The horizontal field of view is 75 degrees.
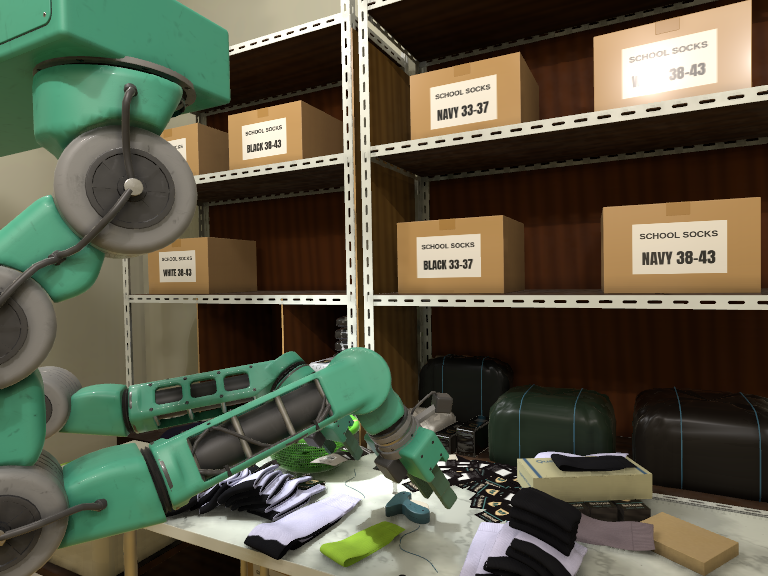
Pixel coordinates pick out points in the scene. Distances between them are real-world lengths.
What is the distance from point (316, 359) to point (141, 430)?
2.959ft

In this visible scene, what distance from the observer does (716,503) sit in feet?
3.33

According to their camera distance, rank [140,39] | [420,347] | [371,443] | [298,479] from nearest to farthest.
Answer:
1. [140,39]
2. [371,443]
3. [298,479]
4. [420,347]

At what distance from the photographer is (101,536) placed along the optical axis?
45.4cm

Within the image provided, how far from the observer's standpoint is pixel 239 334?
1858mm

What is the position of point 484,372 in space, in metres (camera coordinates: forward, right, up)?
(1.508, 0.305, -0.257)

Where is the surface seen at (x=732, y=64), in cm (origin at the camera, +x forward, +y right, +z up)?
(103.0, 72.3, 46.3)

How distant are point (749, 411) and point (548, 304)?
1.554 ft

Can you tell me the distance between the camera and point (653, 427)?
1114 millimetres

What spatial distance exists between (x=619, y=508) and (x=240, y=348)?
1359 mm

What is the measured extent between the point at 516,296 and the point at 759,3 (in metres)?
1.00

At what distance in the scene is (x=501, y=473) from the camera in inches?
46.01

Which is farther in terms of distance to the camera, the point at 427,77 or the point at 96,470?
the point at 427,77

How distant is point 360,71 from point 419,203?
0.50 metres

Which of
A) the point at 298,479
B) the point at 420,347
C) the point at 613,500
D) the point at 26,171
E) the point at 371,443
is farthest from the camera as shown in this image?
the point at 26,171

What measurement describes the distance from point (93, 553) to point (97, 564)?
2.7 centimetres

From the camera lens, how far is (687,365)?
137.3cm

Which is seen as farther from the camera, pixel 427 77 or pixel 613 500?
pixel 427 77

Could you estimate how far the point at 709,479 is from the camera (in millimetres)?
1060

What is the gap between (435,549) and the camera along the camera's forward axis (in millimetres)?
871

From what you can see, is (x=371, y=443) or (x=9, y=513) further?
(x=371, y=443)

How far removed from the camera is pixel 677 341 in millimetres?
1382

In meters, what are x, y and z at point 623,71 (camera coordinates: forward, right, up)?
(1.131, 0.545, 0.493)
